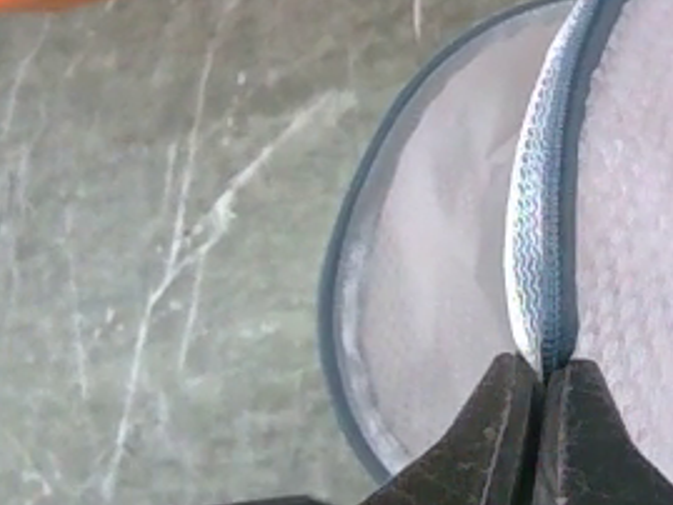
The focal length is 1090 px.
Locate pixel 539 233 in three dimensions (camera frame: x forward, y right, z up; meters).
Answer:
(0.144, 0.027, 0.003)

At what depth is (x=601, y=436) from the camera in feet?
0.346

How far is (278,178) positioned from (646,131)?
1.167 ft

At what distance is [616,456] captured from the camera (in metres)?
0.100

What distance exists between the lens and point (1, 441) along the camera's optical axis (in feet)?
2.111

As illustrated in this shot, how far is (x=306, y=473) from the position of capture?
499mm

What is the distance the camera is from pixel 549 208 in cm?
14.5

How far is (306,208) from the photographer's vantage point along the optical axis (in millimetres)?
498

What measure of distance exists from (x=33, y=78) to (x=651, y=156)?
51.2 centimetres

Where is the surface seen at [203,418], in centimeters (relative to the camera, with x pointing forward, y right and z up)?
(54.1, -5.9, -7.9)

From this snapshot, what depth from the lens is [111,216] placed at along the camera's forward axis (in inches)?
23.00

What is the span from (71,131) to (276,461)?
0.211 metres

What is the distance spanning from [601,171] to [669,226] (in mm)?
15

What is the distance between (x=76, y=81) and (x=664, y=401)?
1.614 feet

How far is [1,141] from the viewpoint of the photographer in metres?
0.642

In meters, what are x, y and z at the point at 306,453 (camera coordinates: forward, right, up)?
(0.498, -0.011, -0.089)

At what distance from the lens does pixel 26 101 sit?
628mm

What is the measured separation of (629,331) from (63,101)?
498mm
